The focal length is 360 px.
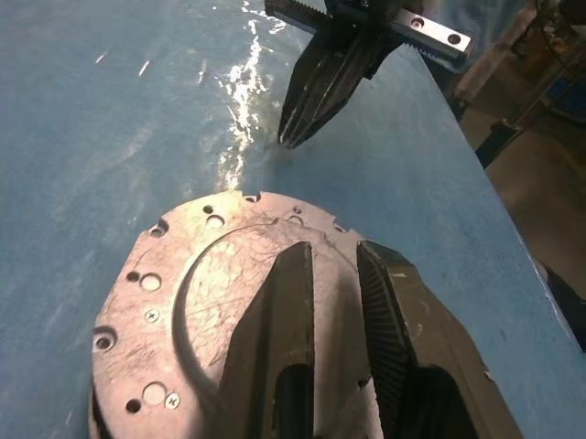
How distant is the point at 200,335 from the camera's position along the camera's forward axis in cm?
8.8

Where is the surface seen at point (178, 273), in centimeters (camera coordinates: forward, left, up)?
(9.9, 3.2, -1.4)

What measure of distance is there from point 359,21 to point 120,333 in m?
0.177

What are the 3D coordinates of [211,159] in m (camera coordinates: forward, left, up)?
(0.189, 0.043, 0.033)

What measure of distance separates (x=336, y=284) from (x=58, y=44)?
0.221m

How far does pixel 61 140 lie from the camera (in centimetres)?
16.5

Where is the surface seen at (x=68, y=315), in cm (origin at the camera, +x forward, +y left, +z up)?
(12.0, 7.6, -3.1)

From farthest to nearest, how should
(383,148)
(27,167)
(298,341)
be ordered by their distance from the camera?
(383,148), (27,167), (298,341)

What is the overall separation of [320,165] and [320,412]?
154mm

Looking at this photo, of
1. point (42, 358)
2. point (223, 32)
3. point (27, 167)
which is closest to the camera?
point (42, 358)

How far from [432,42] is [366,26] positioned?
34 mm

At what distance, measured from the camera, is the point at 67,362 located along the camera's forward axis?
0.366 ft

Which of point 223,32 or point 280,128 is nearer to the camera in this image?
point 280,128

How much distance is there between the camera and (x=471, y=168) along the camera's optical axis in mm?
270

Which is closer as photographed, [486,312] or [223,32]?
[486,312]

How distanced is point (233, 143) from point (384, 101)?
15.2cm

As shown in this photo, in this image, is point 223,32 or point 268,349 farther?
point 223,32

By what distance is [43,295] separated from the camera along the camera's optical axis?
121mm

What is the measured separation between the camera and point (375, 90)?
11.94 inches

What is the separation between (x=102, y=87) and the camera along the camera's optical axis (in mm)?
197

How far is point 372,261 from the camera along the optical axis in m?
0.089

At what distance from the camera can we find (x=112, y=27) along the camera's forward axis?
238 mm

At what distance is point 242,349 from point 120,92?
0.185 metres
